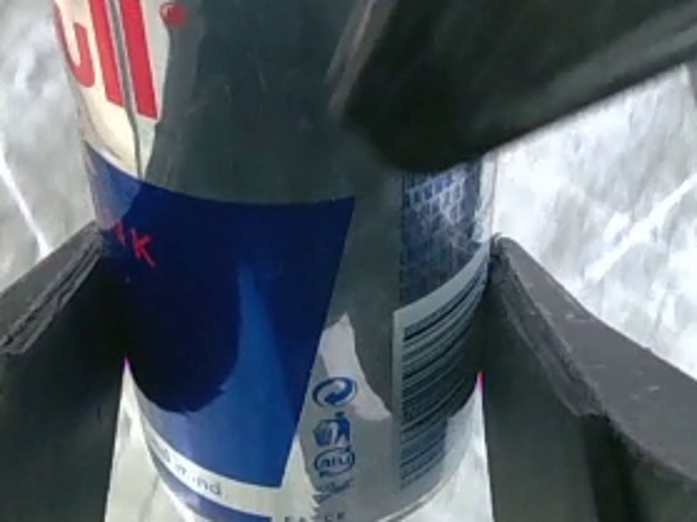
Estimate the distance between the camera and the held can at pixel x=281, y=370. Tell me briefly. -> Depth: 119 millimeters.
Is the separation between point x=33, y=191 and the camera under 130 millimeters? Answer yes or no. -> No
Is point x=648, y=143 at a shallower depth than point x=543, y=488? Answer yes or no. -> No
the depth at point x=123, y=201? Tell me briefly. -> Approximately 110 millimeters.
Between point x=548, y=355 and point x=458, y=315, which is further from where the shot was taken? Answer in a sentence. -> Point x=458, y=315 is further away.
